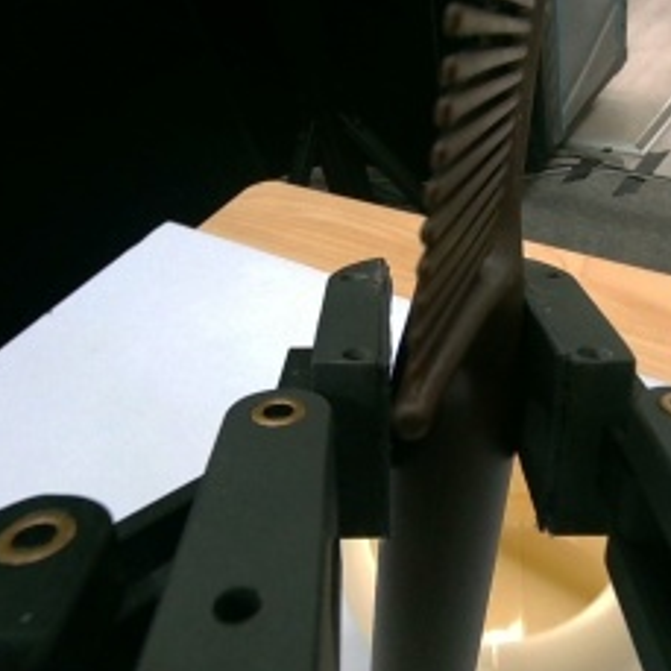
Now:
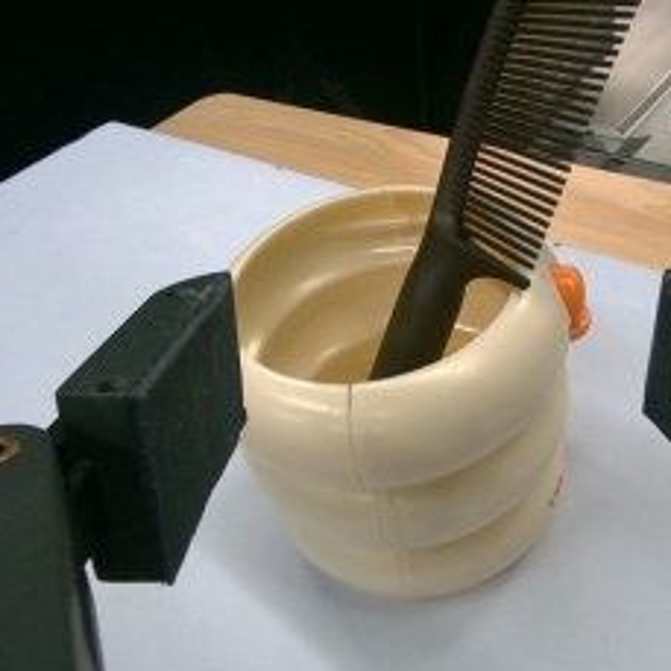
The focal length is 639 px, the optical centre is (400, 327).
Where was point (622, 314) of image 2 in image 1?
out of view
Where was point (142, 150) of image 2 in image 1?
[201, 255]
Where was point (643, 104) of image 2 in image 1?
[660, 116]
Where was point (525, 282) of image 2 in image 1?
hidden
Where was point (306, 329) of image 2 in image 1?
hidden
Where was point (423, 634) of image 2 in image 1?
out of view
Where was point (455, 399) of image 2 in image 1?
[588, 651]
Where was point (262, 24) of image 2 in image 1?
[281, 67]
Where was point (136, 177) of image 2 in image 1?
[200, 288]
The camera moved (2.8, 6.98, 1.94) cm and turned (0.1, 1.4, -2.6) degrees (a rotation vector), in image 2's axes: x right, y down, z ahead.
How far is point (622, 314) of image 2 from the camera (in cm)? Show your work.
In image 1: out of view, so can't triangulate
Estimated depth ~ 28.3 cm
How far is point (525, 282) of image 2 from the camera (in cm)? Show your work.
In image 1: hidden, so can't triangulate
Estimated depth ~ 15.8 cm
